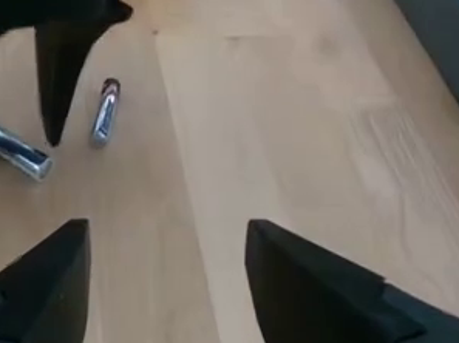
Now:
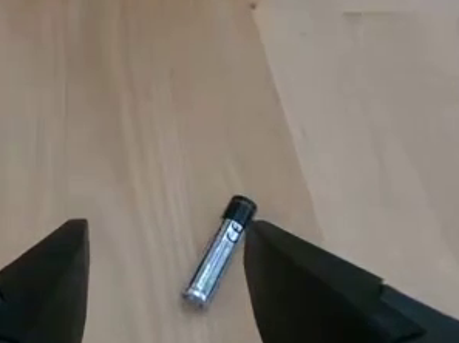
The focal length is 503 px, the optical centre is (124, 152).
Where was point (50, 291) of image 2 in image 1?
on the gripper
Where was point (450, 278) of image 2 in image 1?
hidden
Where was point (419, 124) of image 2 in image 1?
[274, 123]
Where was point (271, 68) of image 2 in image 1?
[165, 81]
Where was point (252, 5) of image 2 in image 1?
[155, 32]
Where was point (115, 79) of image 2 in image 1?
hidden
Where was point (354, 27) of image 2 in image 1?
[234, 48]
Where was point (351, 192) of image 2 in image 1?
[216, 173]
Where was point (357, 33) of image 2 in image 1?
[236, 53]
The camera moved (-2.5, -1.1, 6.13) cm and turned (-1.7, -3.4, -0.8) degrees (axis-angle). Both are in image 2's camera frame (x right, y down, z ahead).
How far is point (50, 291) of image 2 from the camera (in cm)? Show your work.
In image 1: it moves with the camera, so can't triangulate
Depth by eye ≈ 7.0 cm
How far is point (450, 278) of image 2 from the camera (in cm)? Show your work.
In image 1: hidden, so can't triangulate
Depth by eye ≈ 17.3 cm
